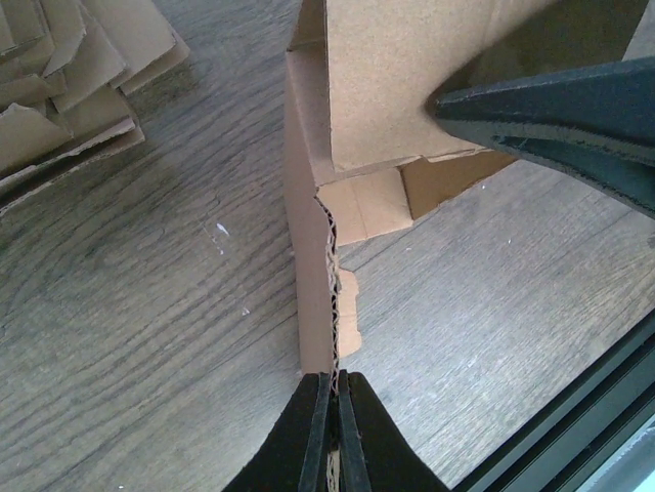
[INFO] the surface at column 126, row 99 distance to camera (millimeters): 295
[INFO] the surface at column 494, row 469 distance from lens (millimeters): 307
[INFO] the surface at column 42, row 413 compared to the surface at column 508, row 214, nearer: surface at column 42, row 413
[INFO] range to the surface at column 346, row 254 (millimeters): 310
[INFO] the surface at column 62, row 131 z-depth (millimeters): 258
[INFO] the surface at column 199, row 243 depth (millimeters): 296
